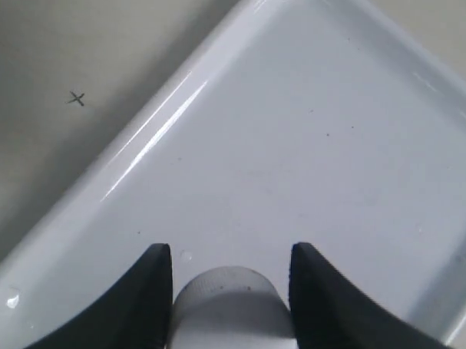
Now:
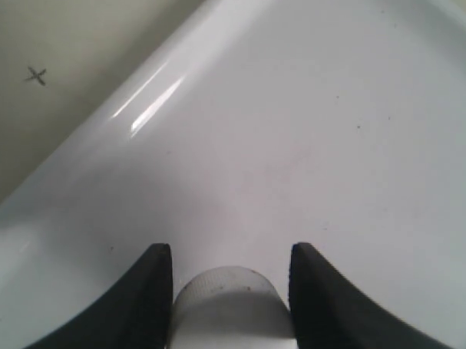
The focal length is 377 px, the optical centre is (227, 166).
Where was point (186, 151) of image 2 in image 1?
[195, 158]
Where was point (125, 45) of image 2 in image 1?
[145, 72]
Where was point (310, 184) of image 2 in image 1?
[294, 184]
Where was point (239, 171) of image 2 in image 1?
[237, 174]
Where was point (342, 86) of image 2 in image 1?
[321, 104]
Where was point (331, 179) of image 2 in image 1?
[311, 181]
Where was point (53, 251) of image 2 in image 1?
[92, 237]
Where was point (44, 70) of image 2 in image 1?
[83, 93]
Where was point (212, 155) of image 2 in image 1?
[215, 161]
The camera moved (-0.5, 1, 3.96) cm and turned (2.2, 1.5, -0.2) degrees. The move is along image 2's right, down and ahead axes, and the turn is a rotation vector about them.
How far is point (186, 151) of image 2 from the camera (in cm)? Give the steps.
Same point in image 1: (195, 158)
Lens distortion: small
Corrected for the turn = (195, 158) rotated by (-2.2, -1.5, 0.2) degrees = (185, 172)
Disparity in y = 172 - 151 = 21 px
Pixels from centre = 172 - 166 = 6 px
Depth = (focal length * move down - pixels from centre * move ahead) / disparity = (377 * 1 - 6 * 3.96) / 21 = (377 - 23.76) / 21 = 353.24 / 21 = 16.8 cm
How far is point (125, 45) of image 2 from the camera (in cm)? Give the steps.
Same point in image 1: (145, 72)
Lens distortion: small
Corrected for the turn = (145, 72) rotated by (-2.2, -1.5, 0.2) degrees = (136, 86)
Disparity in y = 86 - 45 = 41 px
Pixels from centre = 86 - 166 = -80 px
Depth = (focal length * move down - pixels from centre * move ahead) / disparity = (377 * 1 - (-80) * 3.96) / 41 = (377 - (-316.8)) / 41 = 693.8 / 41 = 16.9 cm
